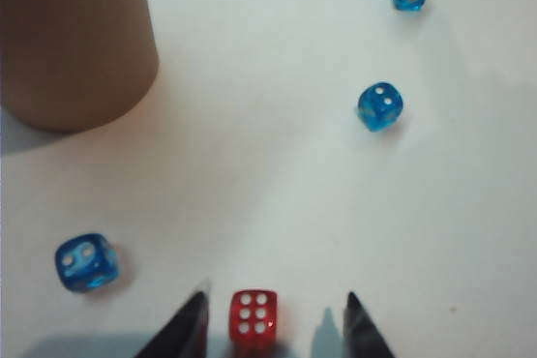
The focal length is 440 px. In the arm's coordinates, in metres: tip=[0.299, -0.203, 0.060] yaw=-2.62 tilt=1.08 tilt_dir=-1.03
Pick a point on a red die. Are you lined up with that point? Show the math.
Red die: pixel (253, 317)
Spot straight below the gripper: (281, 324)
Gap right in the image ≈ -0.006 m
Gap up in the image ≈ 0.001 m
Image right, in the arm's axes = (cos(yaw), sin(yaw)) = (cos(-2.62), sin(-2.62)) = (-0.867, -0.498)
Image up, in the arm's axes = (-sin(yaw), cos(yaw)) = (0.498, -0.867)
Move = gap right × image right + gap up × image up = -0.006 × (-0.867, -0.498) + 0.001 × (0.498, -0.867) = (0.006, 0.002) m
New position = tip + move = (0.299, -0.203) + (0.006, 0.002) = (0.305, -0.201) m
Length of the move = √(0.006² + 0.002²) = 0.006 m
Lined up (within 0.02 m)? 0.006 < 0.02, so yes
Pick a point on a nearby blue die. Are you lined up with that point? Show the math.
Nearby blue die: pixel (88, 261)
Spot straight below the gripper: (281, 324)
Gap right in the image ≈ -0.049 m
Gap up in the image ≈ 0.013 m
Image right, in the arm's axes = (cos(yaw), sin(yaw)) = (cos(-2.62), sin(-2.62)) = (-0.867, -0.498)
Image up, in the arm's axes = (-sin(yaw), cos(yaw)) = (0.498, -0.867)
Move = gap right × image right + gap up × image up = -0.049 × (-0.867, -0.498) + 0.013 × (0.498, -0.867) = (0.049, 0.013) m
New position = tip + move = (0.299, -0.203) + (0.049, 0.013) = (0.348, -0.190) m
Length of the move = √(0.049² + 0.013²) = 0.051 m
Lined up (within 0.02 m)? 0.051 ≥ 0.02, so no
